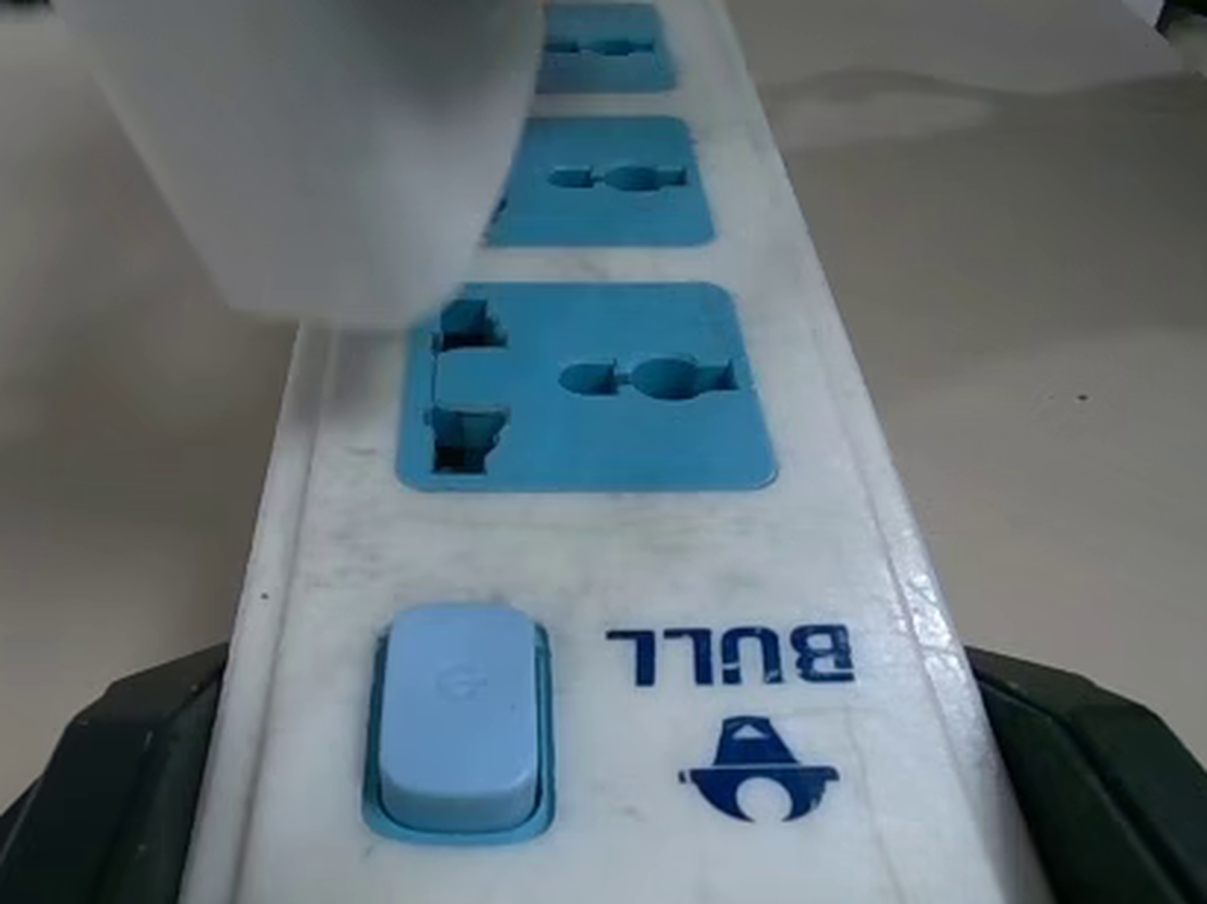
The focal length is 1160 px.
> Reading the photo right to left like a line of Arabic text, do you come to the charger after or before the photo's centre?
after
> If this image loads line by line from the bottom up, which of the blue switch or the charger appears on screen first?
the blue switch
